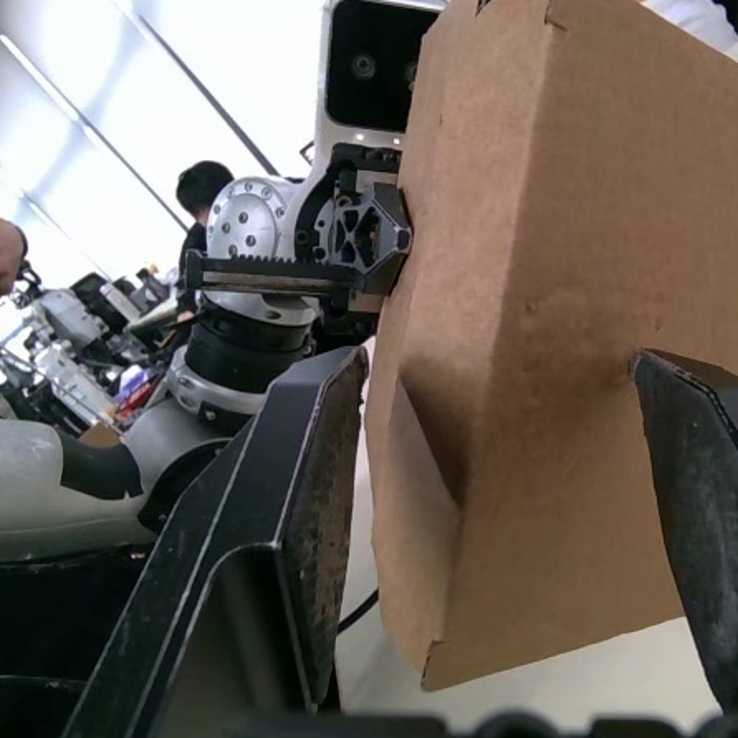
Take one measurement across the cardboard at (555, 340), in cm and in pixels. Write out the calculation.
Real size: about 10.2 cm
Opposite edges: (472, 677), (638, 7)
Size in pixels = sqrt((638 - 472)^2 + (677 - 7)^2) = 690 px
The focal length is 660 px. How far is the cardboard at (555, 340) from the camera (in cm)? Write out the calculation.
Distance from the camera = focal length * real size / size in pixels = 660 * 10.2 / 690 = 9.8 cm
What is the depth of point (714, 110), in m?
0.105
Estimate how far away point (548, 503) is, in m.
0.099
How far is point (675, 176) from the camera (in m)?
0.104
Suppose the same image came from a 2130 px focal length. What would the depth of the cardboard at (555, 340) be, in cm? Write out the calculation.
Distance from the camera = focal length * real size / size in pixels = 2130 * 10.2 / 690 = 31.5 cm
